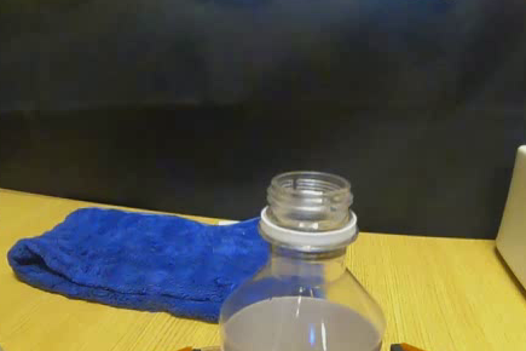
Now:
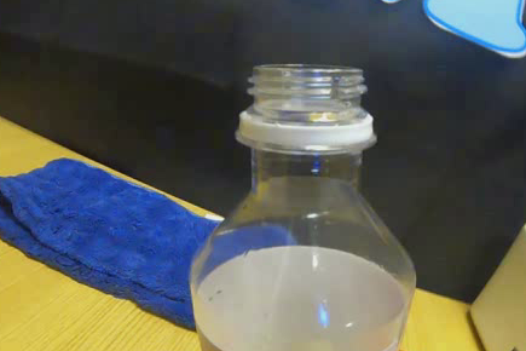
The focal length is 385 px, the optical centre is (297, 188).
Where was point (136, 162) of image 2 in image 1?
[146, 193]
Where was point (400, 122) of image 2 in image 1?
[367, 85]
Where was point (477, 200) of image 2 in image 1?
[469, 141]
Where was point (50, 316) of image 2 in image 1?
[99, 340]
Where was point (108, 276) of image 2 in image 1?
[139, 295]
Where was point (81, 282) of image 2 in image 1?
[119, 307]
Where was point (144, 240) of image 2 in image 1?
[164, 257]
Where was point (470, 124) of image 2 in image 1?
[434, 71]
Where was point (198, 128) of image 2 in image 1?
[194, 150]
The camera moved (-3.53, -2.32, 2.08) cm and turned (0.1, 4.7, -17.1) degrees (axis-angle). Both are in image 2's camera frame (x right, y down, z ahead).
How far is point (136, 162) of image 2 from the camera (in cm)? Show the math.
In image 1: (146, 193)
Lens distortion: too large to triangulate
Depth by eye: about 51.2 cm
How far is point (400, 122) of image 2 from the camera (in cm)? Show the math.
In image 1: (367, 85)
Lens distortion: too large to triangulate
Depth by eye: about 44.1 cm
